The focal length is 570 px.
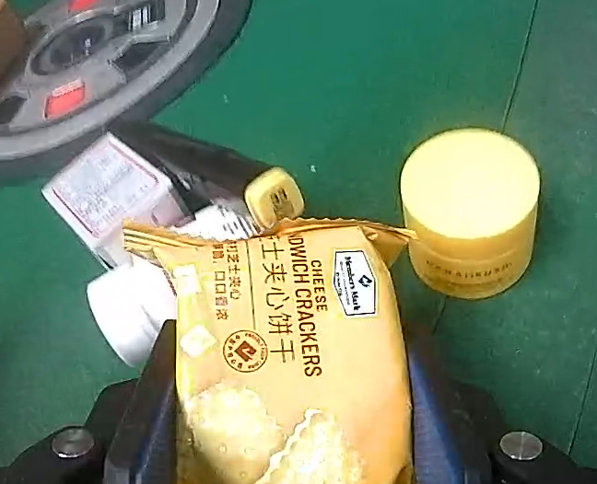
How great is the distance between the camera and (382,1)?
267mm

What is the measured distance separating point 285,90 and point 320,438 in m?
0.179

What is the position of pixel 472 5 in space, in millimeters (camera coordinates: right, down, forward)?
(86, -114, 250)

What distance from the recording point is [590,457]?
0.128 metres

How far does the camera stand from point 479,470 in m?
0.075

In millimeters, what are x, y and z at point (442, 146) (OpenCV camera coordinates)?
(41, -27, 156)

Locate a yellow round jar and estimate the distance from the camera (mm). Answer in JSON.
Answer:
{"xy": [470, 213], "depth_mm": 143}

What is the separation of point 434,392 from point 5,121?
0.949 ft

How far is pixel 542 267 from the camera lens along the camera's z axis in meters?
0.164

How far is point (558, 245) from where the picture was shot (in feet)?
0.548

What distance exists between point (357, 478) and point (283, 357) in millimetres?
26

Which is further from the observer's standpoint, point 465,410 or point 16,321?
point 16,321

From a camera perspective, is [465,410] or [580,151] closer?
[465,410]

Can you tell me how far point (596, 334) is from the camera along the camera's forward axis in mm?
147

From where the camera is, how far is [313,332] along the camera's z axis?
0.104 metres

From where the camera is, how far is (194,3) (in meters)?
0.314

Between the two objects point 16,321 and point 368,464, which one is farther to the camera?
point 16,321
